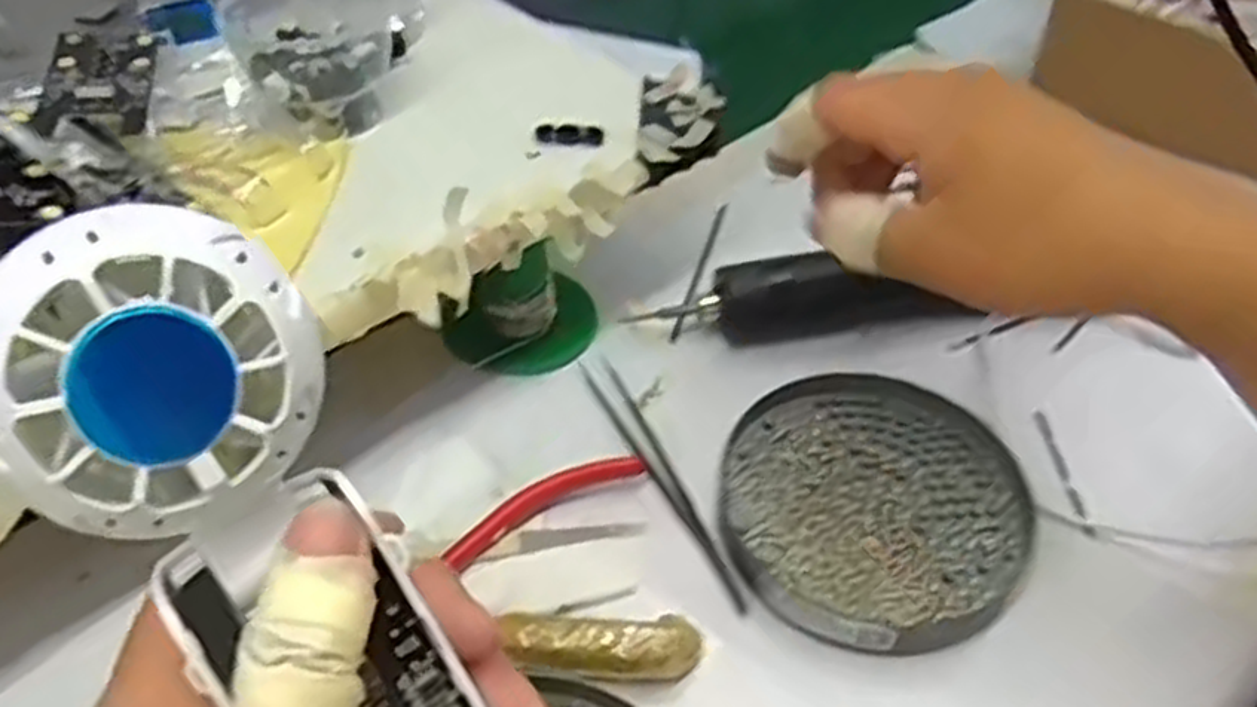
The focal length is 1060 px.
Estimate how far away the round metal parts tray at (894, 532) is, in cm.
39.8
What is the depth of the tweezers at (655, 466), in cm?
41.2
